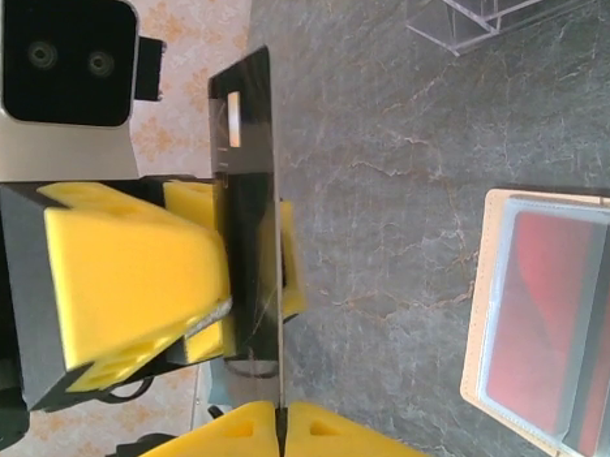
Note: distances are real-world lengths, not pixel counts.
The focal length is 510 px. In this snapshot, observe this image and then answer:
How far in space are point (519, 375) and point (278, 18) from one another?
0.427 meters

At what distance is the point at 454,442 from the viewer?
0.869 feet

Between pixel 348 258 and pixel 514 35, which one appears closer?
pixel 514 35

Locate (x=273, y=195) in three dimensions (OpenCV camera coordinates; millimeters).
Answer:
(-5, -5, 84)

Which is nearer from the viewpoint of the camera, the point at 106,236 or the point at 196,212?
the point at 106,236

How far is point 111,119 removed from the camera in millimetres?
170

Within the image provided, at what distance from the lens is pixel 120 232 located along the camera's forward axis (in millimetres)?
102

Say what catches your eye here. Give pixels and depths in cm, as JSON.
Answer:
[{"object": "dark red card", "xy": [541, 307], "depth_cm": 21.1}]

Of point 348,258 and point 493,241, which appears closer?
point 493,241

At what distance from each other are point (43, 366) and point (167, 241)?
4.3 centimetres

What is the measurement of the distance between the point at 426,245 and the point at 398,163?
5.8cm

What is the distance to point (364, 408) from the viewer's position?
34.6 cm

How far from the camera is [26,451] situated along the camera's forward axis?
0.673 metres

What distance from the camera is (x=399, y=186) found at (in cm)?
31.9

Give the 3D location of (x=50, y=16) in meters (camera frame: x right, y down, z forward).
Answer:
(-0.077, -0.064, 0.151)

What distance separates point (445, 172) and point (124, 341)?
0.218 m

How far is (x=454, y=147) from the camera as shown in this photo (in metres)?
0.274

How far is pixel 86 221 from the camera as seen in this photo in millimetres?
103
